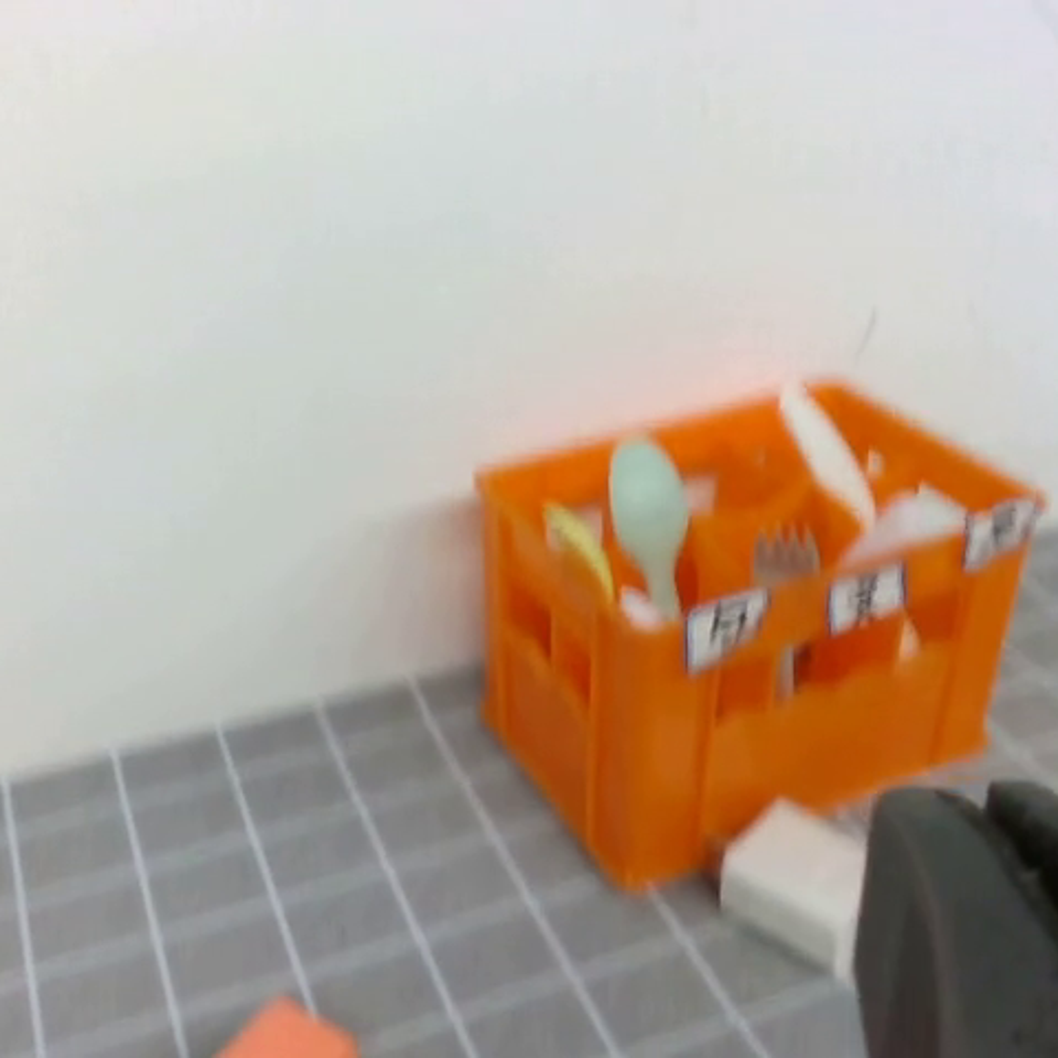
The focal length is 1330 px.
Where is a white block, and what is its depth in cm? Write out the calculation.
Location: (794, 871)
Edges: (775, 939), (837, 831)
Span in pixels = sqrt((837 - 775)**2 + (939 - 831)**2) = 125 px
Physical span ~ 5.1 cm
Depth = focal length * physical span / span in pixels = 1330 * 5.1 / 125 = 54.3 cm
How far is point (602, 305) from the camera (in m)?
0.592
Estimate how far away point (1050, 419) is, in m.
0.727
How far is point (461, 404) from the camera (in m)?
0.594
